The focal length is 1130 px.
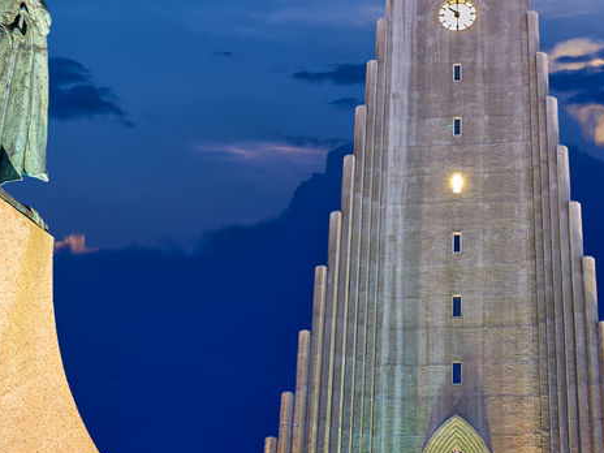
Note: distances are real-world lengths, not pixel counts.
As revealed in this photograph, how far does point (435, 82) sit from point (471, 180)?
316 cm

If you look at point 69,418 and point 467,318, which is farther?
point 467,318

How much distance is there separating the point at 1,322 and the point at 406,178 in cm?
2155

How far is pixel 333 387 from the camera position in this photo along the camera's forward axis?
27.2 meters

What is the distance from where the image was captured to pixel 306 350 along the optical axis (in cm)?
2745

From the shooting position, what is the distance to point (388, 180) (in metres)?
29.8

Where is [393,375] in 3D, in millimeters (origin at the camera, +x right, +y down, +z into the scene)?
(2313, 3663, 27979)

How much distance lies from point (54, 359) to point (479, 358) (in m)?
19.5

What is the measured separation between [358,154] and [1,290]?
21.2m

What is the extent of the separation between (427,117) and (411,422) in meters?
8.27

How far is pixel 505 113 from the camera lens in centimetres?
2988

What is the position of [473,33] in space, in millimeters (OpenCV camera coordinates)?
(4809, -5417, 31033)

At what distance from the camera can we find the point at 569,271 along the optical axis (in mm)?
27166

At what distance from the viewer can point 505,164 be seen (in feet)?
96.3

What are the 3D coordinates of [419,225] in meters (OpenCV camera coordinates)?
(3.11, -0.02, 29.32)

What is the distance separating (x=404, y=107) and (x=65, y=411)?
22262mm

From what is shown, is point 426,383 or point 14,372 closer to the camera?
point 14,372

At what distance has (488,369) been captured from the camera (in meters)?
27.6

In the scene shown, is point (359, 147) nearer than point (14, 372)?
No

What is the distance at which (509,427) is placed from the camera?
2696 centimetres

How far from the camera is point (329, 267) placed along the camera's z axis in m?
28.2
